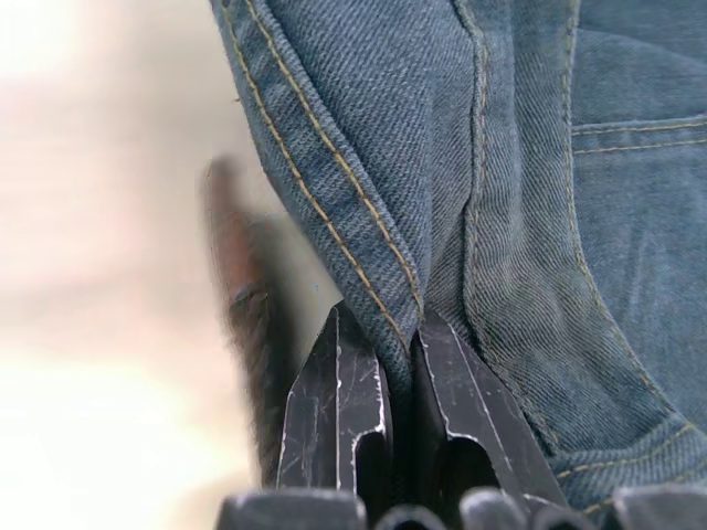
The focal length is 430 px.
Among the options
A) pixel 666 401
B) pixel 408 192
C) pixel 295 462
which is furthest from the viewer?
pixel 666 401

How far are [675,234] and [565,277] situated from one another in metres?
0.047

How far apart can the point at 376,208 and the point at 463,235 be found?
3.2 centimetres

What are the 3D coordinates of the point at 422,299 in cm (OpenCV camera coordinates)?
(1.2, 0.6, 7.6)

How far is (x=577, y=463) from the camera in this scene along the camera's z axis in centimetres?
8.1

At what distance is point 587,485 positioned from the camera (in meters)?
0.078

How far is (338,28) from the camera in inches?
3.01

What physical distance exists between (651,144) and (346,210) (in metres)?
0.107

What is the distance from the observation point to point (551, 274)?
4.17 inches

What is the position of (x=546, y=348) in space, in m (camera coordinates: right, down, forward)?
(0.043, 0.019, 0.097)

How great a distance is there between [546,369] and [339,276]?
0.055m

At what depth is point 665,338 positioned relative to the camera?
0.117 meters

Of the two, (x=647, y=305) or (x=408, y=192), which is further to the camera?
(x=647, y=305)

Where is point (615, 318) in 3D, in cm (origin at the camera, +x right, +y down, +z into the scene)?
(7.0, 1.5, 11.5)

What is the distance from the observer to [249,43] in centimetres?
7.7

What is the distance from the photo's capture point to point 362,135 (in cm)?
7.7

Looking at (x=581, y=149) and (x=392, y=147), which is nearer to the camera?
(x=392, y=147)

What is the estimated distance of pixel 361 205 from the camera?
0.073 m

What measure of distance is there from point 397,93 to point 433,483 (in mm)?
65

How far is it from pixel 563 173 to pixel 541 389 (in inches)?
2.22

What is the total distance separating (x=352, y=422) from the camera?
0.060 metres

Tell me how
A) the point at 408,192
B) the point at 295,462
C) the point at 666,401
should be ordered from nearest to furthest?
1. the point at 295,462
2. the point at 408,192
3. the point at 666,401

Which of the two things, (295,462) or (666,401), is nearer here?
(295,462)
